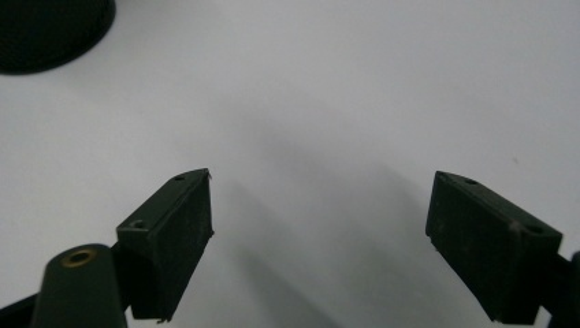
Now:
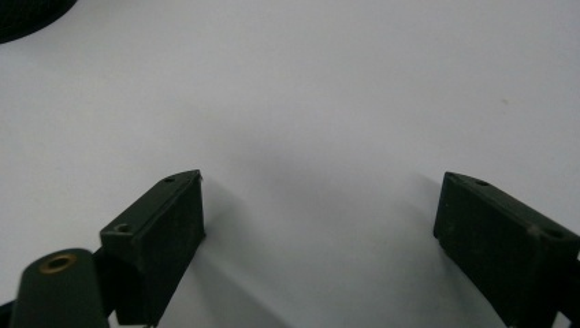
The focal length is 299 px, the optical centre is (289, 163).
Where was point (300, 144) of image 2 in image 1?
[320, 191]
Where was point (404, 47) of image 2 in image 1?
[422, 93]
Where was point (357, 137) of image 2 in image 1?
[372, 187]
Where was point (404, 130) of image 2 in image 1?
[415, 182]
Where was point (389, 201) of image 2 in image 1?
[397, 252]
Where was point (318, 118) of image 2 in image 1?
[337, 166]
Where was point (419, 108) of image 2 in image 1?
[431, 160]
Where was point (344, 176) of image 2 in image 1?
[358, 226]
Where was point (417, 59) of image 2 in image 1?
[434, 107]
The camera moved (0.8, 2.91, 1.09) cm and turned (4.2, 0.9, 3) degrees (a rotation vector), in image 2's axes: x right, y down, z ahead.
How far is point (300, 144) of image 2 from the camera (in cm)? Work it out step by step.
In image 1: (320, 191)
Lens distortion: small
Corrected for the turn = (320, 191) rotated by (-4.2, -0.9, -3) degrees = (318, 212)
Shift in y = 212 - 144 = 68 px
Pixels from centre = 212 - 163 = 49 px
Depth = (focal length * move down - pixels from centre * move ahead) / shift = (299 * 2.91 - 49 * 1.09) / 68 = (870.09 - 53.41) / 68 = 816.68 / 68 = 12.0 cm
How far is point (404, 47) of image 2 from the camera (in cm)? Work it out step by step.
In image 1: (422, 93)
Lens distortion: small
Corrected for the turn = (422, 93) rotated by (-4.2, -0.9, -3) degrees = (411, 110)
Shift in y = 110 - 47 = 63 px
Pixels from centre = 110 - 163 = -53 px
Depth = (focal length * move down - pixels from centre * move ahead) / shift = (299 * 2.91 - (-53) * 1.09) / 63 = (870.09 - (-57.77)) / 63 = 927.86 / 63 = 14.7 cm
